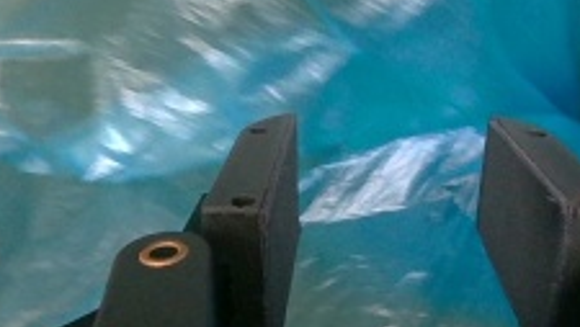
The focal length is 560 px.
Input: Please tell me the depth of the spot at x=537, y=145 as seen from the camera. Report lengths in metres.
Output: Close to 0.091 metres.
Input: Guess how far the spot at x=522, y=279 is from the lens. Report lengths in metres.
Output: Somewhere near 0.088 metres.
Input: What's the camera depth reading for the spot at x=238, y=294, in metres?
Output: It's about 0.080 metres away.
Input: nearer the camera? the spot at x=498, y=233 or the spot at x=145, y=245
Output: The spot at x=145, y=245 is closest.
